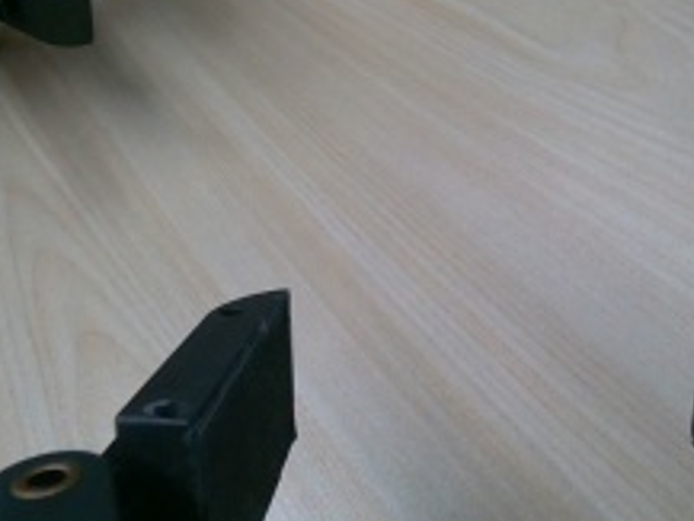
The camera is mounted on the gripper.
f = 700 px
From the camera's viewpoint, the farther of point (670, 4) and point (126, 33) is point (126, 33).
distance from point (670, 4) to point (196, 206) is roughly 15.8 cm
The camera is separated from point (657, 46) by 19.8 cm.
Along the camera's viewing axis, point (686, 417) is 13.1 cm out.
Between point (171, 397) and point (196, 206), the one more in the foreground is point (171, 397).
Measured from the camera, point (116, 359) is 19.0 cm away.
